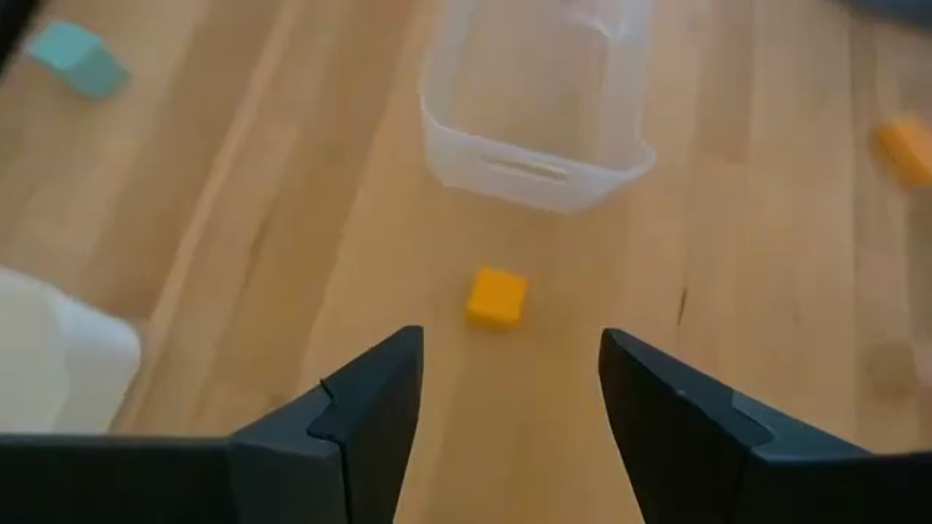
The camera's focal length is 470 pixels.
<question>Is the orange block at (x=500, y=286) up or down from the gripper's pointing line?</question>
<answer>down</answer>
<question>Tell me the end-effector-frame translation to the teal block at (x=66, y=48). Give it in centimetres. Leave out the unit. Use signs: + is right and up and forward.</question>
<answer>[-25.9, 8.4, 21.8]</answer>
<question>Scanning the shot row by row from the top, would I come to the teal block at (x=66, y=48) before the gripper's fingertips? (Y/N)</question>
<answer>Y.</answer>
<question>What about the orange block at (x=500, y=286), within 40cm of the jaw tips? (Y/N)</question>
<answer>Y.</answer>
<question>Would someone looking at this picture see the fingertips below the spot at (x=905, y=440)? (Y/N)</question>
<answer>N.</answer>
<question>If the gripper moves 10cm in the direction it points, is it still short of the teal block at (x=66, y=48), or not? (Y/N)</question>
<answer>Y.</answer>
